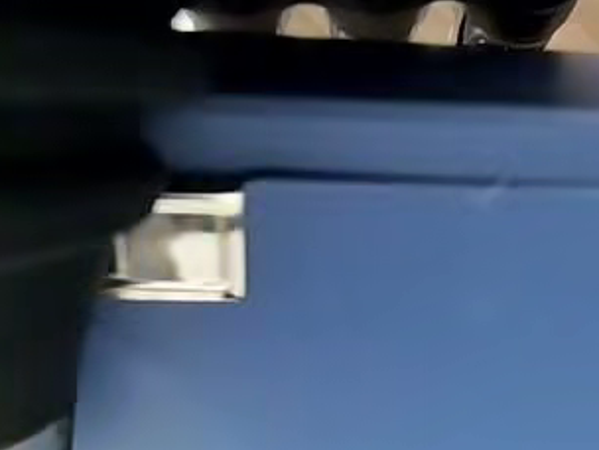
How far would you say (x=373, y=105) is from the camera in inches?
3.55

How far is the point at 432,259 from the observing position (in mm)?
98

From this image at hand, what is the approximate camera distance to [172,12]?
7.8 cm

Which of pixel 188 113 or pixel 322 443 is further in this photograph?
pixel 322 443

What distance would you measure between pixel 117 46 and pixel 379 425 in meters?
0.08

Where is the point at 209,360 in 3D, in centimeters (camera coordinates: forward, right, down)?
(11.5, -1.7, 2.6)

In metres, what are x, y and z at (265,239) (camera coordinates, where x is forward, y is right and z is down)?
(0.094, -0.005, 0.002)

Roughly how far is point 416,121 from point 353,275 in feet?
0.08

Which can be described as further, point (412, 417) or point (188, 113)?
point (412, 417)

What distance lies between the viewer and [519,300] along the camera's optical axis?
0.10 meters

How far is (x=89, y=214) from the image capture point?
0.237ft

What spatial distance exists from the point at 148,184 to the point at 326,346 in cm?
4.1

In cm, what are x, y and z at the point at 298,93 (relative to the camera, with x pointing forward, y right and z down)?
(9.0, 0.0, -1.7)

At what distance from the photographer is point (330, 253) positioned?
9.6cm

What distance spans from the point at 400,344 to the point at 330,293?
0.02 meters

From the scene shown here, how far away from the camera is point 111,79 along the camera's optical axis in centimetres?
7.1

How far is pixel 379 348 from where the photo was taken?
10.3 centimetres

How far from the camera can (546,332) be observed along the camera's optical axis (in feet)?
0.34

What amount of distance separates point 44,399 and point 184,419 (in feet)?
0.19

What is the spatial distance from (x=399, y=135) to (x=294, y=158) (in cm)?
1.5
